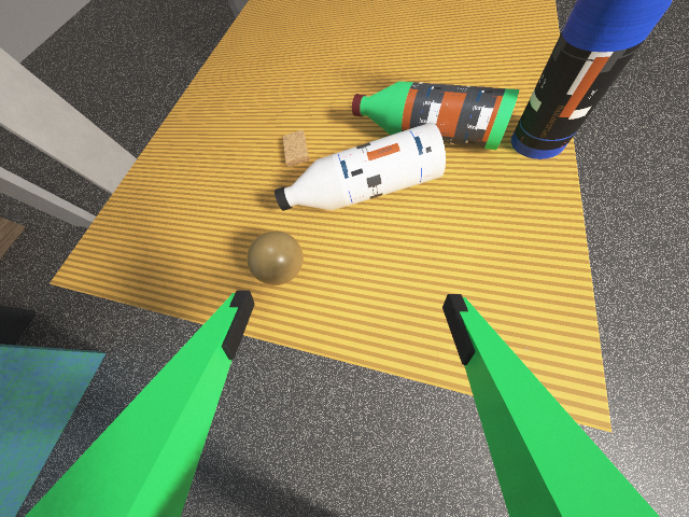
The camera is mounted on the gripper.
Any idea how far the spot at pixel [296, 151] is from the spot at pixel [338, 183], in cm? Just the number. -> 15.1
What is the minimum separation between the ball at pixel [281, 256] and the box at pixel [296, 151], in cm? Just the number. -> 15.0
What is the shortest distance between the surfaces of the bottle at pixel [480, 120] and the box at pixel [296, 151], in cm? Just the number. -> 8.8
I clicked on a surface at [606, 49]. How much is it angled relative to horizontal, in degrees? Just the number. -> 90
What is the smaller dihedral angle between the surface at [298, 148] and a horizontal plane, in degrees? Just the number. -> 1
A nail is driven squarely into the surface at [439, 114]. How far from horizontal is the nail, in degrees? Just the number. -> 36
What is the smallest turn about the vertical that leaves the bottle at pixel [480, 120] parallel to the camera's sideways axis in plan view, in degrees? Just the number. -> 24
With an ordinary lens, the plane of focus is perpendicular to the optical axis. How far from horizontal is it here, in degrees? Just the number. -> 27
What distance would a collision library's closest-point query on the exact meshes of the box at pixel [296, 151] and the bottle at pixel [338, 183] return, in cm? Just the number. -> 6.4
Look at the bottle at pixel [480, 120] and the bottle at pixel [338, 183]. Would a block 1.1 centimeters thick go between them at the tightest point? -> Nope.
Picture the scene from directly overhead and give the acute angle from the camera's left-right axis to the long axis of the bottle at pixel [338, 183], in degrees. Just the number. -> 13
